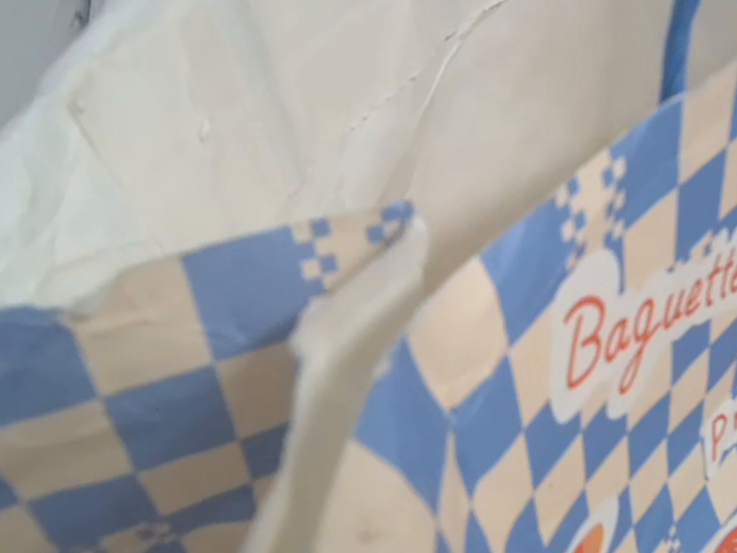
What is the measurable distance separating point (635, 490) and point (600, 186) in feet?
0.16

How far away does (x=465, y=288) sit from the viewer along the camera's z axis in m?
0.06

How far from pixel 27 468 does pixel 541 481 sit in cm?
5.2

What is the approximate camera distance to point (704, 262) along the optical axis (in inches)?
3.47

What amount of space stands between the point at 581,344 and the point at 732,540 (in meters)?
0.09

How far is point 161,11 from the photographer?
4.99 inches

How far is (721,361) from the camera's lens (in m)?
0.10

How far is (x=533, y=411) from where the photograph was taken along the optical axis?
2.64 inches

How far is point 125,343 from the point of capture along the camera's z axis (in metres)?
0.07

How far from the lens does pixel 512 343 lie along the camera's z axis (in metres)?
0.06

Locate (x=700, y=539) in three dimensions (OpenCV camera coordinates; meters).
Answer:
(0.061, 0.045, 0.114)

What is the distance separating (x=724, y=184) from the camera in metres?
0.09

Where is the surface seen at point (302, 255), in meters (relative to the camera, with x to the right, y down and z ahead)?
(-0.005, -0.001, 0.066)

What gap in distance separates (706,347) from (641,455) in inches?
0.74

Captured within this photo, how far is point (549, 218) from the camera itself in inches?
2.47

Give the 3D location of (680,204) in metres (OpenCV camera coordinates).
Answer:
(0.038, -0.008, 0.079)
